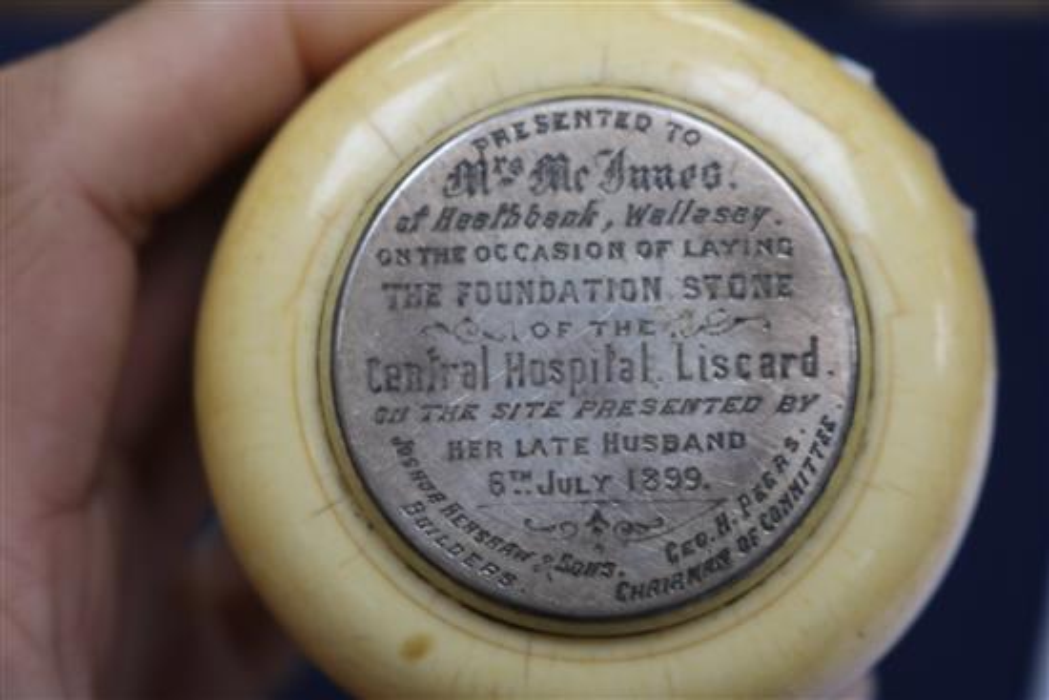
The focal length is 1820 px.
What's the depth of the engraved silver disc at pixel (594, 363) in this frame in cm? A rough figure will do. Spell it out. seventeen centimetres
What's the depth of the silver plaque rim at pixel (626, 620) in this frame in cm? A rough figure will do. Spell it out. sixteen centimetres
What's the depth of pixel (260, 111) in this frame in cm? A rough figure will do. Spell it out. twenty centimetres
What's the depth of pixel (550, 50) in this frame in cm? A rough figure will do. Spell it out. seventeen centimetres
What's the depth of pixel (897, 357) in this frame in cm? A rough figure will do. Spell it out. seventeen centimetres
